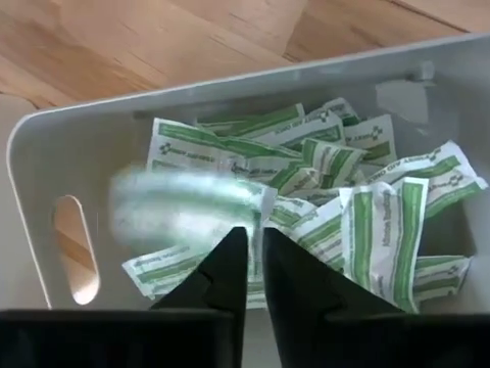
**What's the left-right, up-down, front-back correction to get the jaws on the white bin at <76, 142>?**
The white bin at <76, 142> is 84mm to the left, 22mm up and 56mm forward.

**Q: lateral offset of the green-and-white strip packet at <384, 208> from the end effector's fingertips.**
Roughly 49mm to the right.

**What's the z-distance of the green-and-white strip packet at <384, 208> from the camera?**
The green-and-white strip packet at <384, 208> sits about 128mm away.

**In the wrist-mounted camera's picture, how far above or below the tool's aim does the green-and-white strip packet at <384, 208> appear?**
Just 4mm up.

